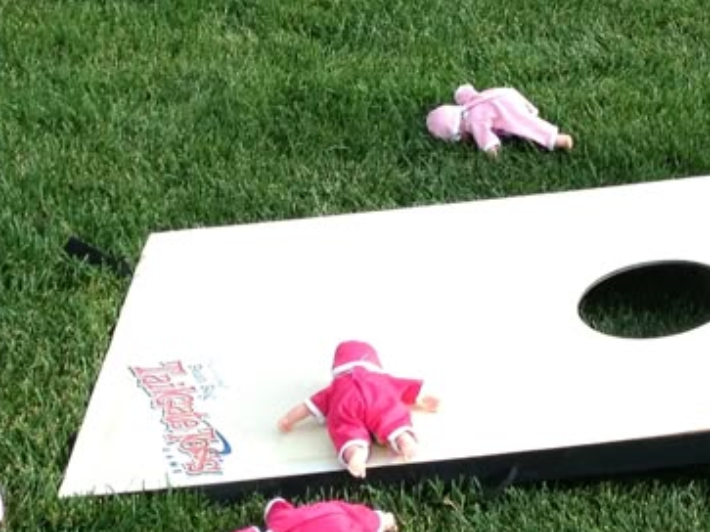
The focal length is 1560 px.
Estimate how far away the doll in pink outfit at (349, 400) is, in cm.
319.9
